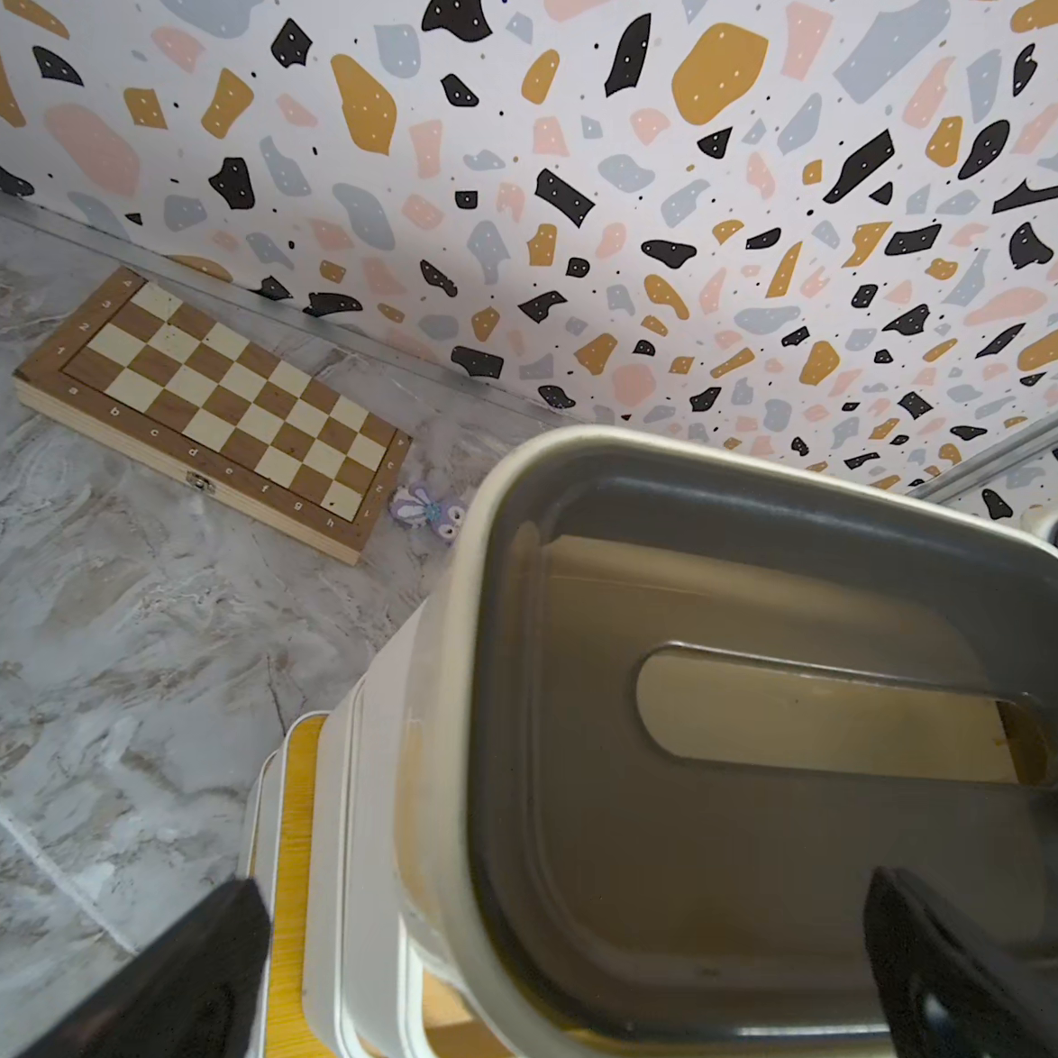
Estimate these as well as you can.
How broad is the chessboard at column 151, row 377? 12.3 cm.
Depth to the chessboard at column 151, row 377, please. 43.5 cm.
